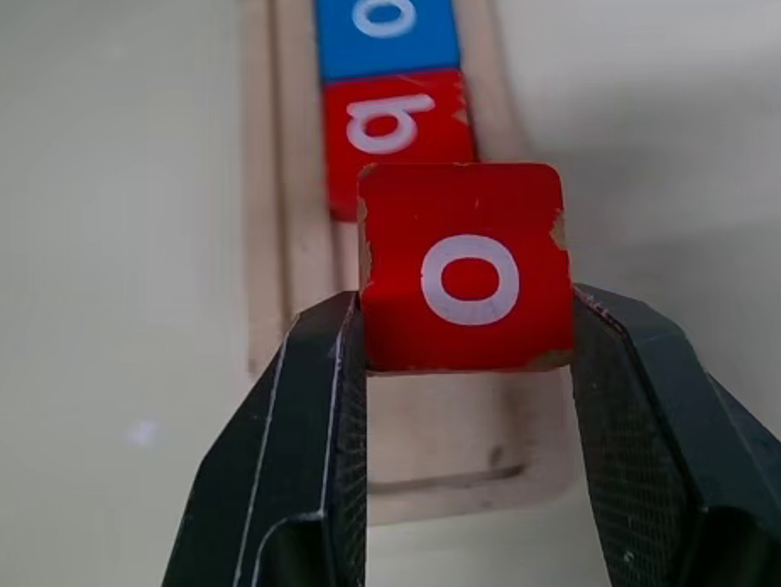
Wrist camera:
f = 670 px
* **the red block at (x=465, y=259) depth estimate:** 99 mm
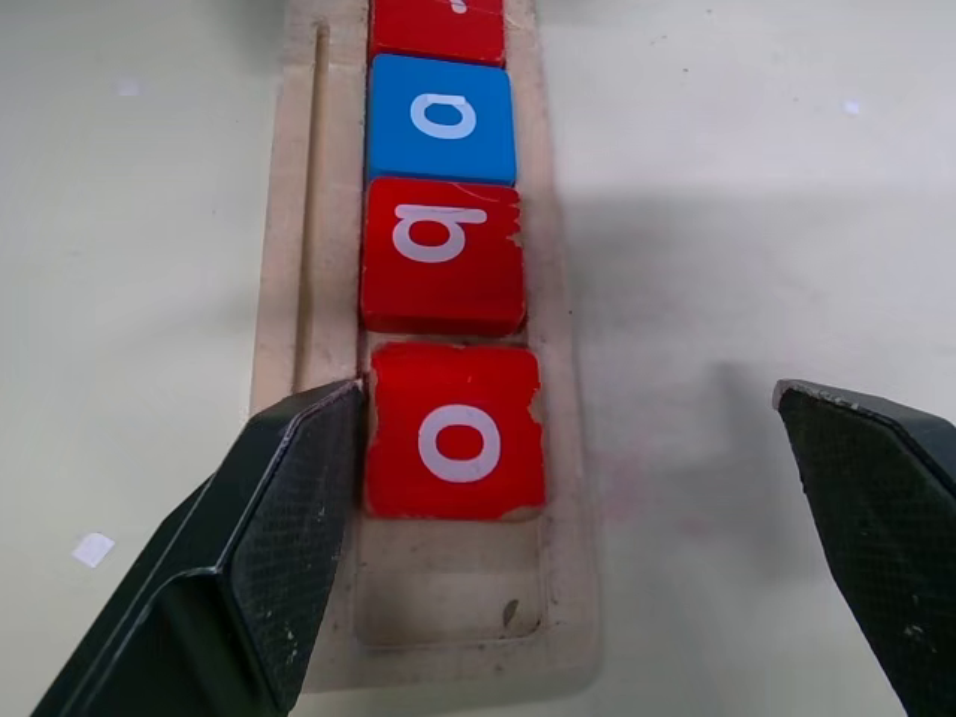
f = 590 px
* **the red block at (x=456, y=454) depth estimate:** 101 mm
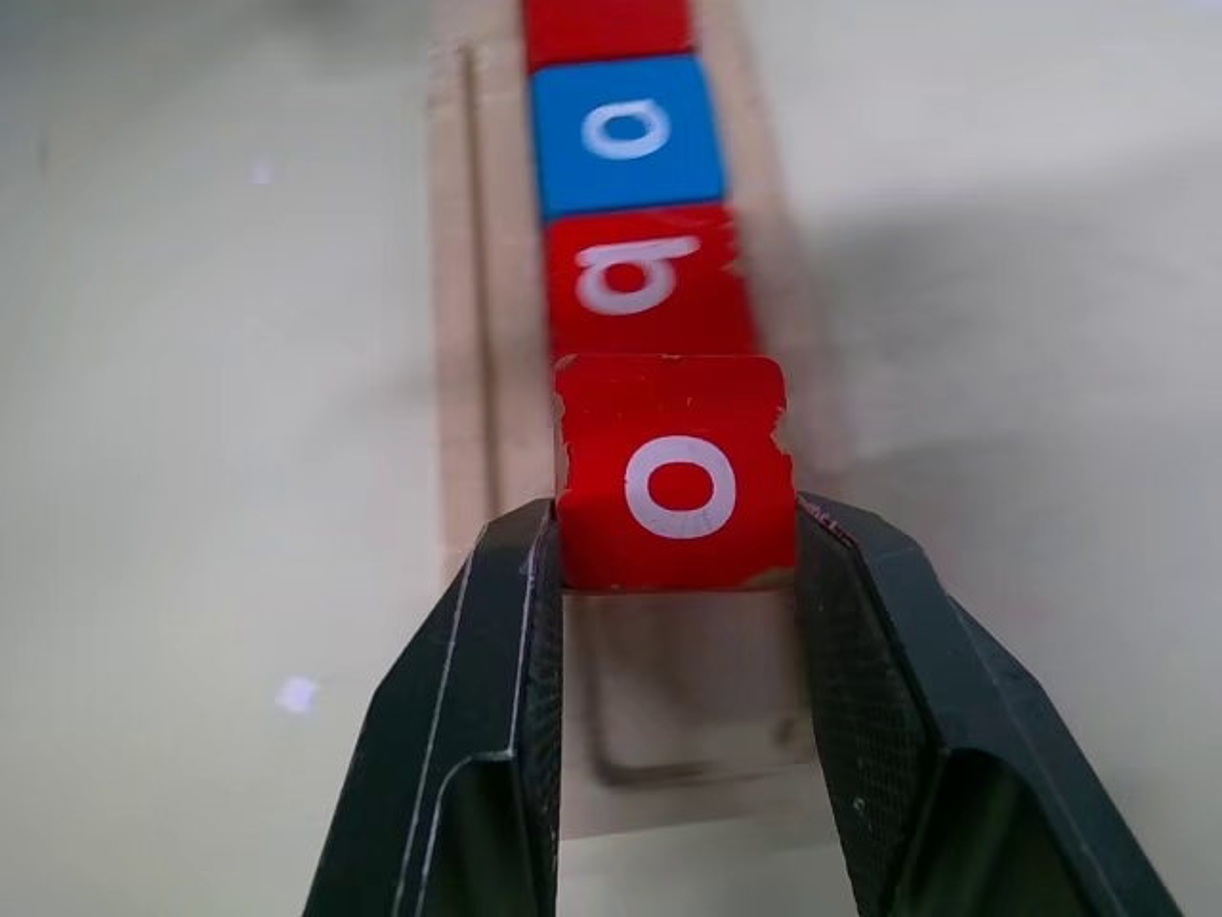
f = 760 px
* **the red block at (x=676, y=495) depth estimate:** 97 mm
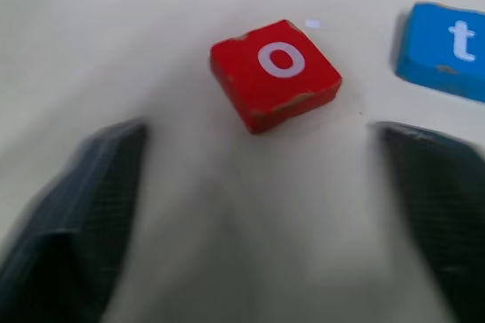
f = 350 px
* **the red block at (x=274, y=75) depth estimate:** 106 mm
